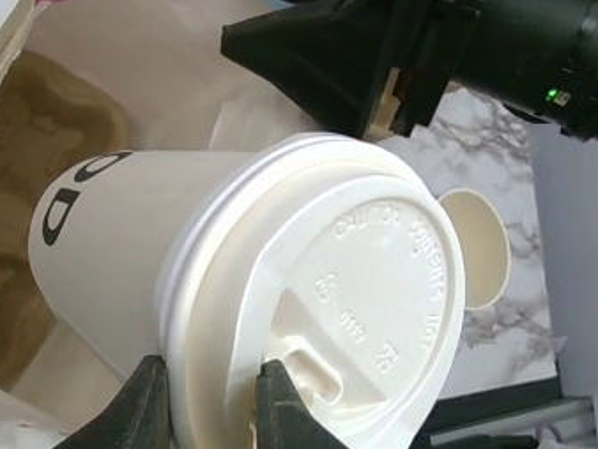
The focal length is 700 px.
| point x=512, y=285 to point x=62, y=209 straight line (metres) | 0.73 |
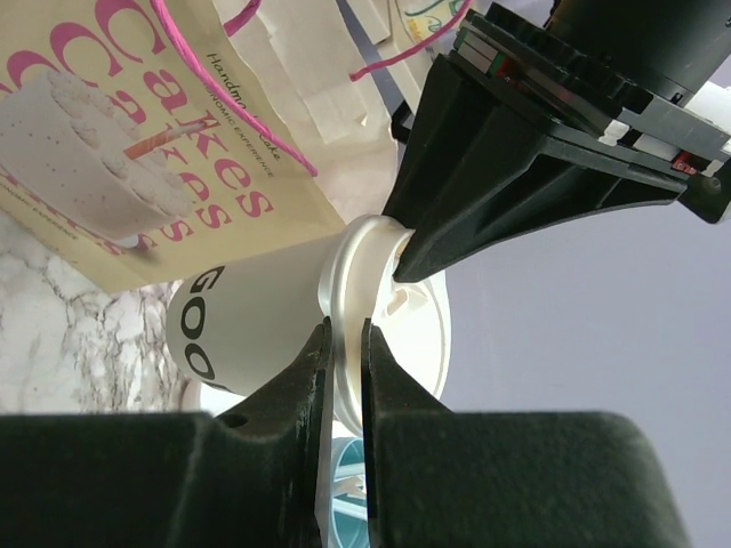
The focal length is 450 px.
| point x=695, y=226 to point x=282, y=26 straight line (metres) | 0.62 |
